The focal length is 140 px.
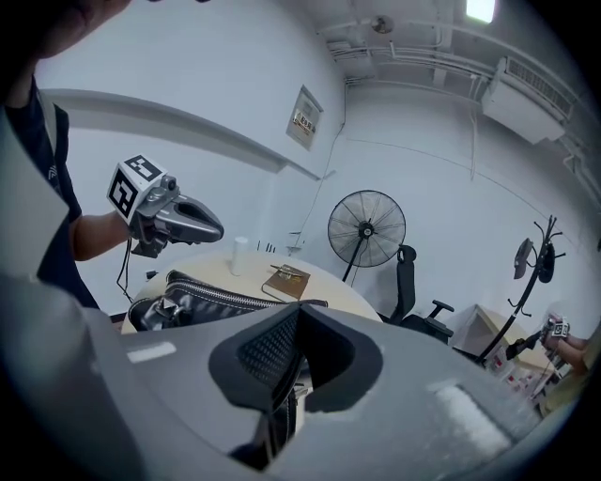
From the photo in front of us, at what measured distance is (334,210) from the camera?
53.39 inches

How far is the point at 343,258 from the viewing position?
145.8cm

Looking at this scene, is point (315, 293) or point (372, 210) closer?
point (315, 293)

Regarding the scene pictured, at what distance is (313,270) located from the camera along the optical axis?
89.2 centimetres

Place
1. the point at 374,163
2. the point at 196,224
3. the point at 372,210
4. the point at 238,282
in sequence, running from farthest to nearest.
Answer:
1. the point at 374,163
2. the point at 372,210
3. the point at 238,282
4. the point at 196,224

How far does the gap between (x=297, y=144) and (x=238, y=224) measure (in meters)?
0.948

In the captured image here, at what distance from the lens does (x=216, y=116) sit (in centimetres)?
63.1

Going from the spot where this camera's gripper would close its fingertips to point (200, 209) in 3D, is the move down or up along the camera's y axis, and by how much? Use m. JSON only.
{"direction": "up", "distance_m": 0.099}

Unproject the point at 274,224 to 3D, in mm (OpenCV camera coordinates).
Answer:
(-297, -132, 1569)

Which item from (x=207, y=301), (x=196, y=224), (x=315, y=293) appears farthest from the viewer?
(x=315, y=293)

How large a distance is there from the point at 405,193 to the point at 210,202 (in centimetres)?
193.0

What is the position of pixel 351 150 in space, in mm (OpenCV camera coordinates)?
(652, -1100, 1619)

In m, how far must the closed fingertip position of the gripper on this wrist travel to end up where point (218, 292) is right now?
0.087

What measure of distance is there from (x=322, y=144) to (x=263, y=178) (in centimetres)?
86.6

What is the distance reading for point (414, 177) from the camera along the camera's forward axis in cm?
128.0

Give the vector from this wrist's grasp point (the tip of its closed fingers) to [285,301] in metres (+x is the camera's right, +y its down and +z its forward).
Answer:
(-0.059, 0.213, 0.438)

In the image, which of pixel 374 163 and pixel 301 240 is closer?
pixel 374 163

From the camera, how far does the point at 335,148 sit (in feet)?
5.631

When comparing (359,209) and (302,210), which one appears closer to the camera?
(359,209)

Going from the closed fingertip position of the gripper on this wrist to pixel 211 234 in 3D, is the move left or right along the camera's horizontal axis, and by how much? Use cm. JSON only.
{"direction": "left", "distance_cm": 12.8}

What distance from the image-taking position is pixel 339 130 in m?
1.657

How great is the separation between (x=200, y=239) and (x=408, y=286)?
1.487 meters

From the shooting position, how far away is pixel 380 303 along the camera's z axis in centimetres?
158.8

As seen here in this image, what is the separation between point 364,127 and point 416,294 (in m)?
2.176

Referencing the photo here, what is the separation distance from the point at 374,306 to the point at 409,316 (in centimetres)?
56.5

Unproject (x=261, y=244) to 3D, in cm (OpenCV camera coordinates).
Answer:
(-44.7, 10.0, 156.6)

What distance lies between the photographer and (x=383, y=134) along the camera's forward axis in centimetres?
138.4
